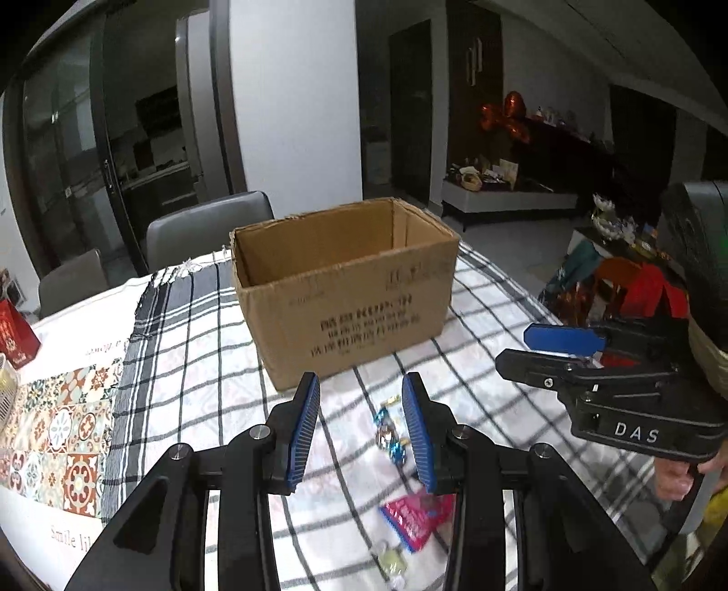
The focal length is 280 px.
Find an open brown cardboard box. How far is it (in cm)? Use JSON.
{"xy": [364, 291], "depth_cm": 26.6}
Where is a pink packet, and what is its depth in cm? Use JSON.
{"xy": [414, 518], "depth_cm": 18.5}
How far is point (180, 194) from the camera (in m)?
2.52
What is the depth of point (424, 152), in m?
2.54
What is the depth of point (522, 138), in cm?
185.1
